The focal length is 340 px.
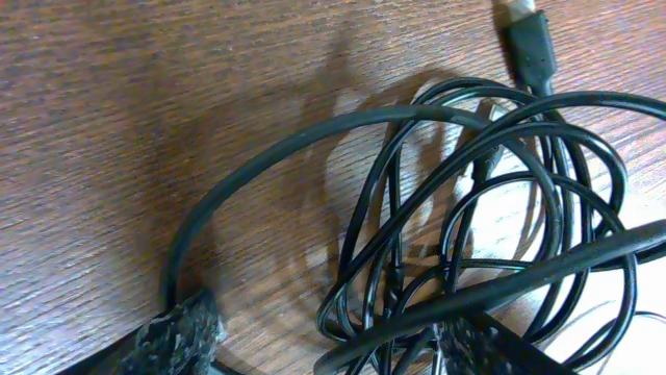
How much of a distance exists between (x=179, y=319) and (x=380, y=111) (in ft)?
0.25

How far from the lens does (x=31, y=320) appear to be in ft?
0.26

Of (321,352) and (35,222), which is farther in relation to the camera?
(321,352)

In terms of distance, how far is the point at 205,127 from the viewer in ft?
0.29

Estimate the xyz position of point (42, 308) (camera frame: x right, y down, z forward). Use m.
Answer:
(-0.070, 0.029, 0.081)

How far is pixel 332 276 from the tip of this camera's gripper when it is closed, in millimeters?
19

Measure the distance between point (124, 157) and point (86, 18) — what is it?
1.22 inches

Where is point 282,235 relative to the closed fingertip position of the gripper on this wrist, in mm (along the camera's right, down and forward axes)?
(-15, -19, 8)

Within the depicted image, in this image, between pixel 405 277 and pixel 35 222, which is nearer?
pixel 35 222

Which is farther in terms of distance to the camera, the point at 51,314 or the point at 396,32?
the point at 396,32

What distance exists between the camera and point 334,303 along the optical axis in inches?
4.43

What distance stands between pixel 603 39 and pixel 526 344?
150 mm

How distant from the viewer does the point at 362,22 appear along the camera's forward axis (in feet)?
0.33

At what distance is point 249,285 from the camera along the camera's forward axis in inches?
4.01

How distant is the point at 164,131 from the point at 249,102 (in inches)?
0.88

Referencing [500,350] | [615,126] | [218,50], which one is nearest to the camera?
[500,350]

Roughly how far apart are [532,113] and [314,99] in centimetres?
7.0

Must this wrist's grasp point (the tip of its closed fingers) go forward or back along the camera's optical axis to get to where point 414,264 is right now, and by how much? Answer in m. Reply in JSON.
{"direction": "forward", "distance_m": 0.033}

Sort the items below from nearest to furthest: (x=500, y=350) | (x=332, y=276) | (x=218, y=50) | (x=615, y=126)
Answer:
(x=500, y=350) < (x=218, y=50) < (x=332, y=276) < (x=615, y=126)

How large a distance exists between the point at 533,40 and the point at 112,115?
0.13m

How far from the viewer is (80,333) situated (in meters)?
0.09

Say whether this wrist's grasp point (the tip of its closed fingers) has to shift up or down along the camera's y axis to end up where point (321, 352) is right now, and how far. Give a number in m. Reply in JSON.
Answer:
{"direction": "down", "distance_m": 0.024}

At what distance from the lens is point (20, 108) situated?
7.1 cm

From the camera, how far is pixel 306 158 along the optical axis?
101mm

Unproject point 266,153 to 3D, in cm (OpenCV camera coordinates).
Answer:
(-1.9, -1.0, 9.4)

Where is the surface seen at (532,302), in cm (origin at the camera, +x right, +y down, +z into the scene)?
(9.9, 5.7, 16.7)

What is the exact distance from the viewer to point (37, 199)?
0.08 m
